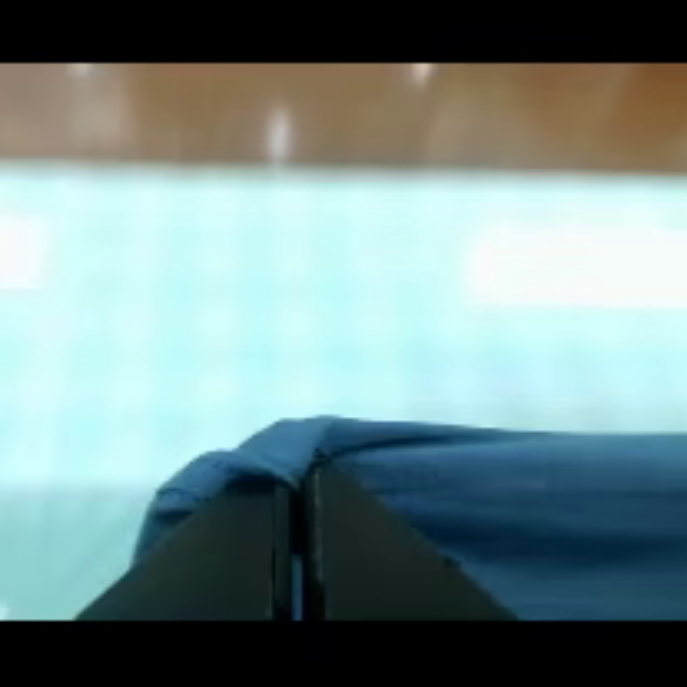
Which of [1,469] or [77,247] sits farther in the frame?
[77,247]

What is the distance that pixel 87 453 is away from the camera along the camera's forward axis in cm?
57.8

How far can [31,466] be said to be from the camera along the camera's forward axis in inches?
22.35

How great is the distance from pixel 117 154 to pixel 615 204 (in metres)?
0.46

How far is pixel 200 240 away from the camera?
2.263 ft

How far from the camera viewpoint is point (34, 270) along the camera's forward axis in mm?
656

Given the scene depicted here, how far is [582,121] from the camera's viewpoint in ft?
2.62

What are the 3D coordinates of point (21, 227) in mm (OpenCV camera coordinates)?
(-278, -101, 678)

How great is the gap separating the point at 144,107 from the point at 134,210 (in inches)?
4.79

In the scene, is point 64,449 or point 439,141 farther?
point 439,141

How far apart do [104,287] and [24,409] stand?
124 mm

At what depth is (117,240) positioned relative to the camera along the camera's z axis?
681 mm

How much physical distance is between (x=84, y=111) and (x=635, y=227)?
525mm

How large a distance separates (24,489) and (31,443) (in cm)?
3.6

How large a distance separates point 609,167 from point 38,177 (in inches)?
20.94

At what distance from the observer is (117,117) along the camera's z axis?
74.8 centimetres

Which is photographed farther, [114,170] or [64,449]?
[114,170]

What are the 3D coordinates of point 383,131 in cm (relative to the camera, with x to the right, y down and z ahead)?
(3.8, -20.5, 77.3)

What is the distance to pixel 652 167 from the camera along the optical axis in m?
0.78

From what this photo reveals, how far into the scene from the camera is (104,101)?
0.75m

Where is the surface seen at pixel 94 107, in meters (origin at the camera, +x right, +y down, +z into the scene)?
(-0.236, -0.224, 0.750)
